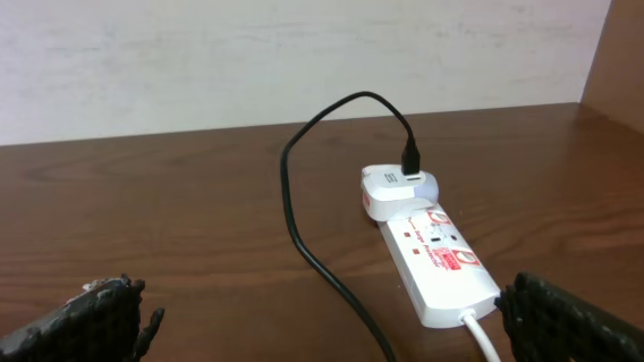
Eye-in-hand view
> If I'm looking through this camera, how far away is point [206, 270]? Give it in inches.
Roughly 13.3 in
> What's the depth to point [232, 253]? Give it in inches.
Roughly 13.9 in
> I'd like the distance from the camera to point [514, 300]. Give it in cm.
Roughly 8.6 cm
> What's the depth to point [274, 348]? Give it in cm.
Roughly 26.6 cm
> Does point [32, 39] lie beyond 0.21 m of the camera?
Yes
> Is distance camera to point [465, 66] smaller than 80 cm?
Yes
